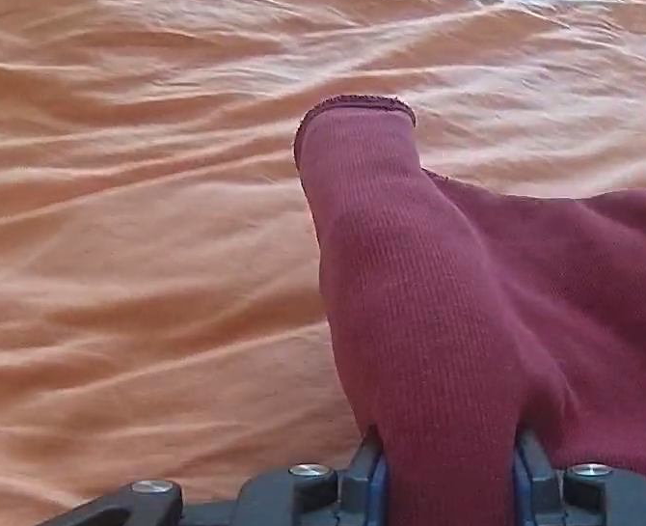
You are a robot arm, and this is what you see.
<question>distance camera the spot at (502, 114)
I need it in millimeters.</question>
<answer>534 mm</answer>
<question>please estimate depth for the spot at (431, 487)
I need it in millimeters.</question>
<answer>121 mm</answer>
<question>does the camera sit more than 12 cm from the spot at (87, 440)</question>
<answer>yes</answer>
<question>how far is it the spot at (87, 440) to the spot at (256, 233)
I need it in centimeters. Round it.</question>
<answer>15 cm</answer>
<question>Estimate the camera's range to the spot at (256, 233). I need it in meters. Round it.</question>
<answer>0.38 m</answer>
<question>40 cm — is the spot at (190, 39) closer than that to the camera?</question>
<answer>no</answer>
